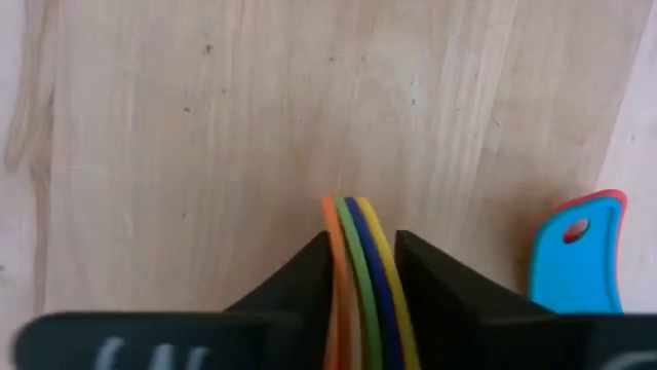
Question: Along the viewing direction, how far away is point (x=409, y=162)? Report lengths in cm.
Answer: 11.4 centimeters

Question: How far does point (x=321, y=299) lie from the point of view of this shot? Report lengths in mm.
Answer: 76 millimeters

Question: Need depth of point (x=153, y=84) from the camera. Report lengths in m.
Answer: 0.104 meters

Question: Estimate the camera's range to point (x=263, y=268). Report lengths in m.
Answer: 0.117 meters

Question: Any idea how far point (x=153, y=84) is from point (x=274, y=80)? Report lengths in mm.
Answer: 38 millimeters

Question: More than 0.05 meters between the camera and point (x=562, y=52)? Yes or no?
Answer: yes

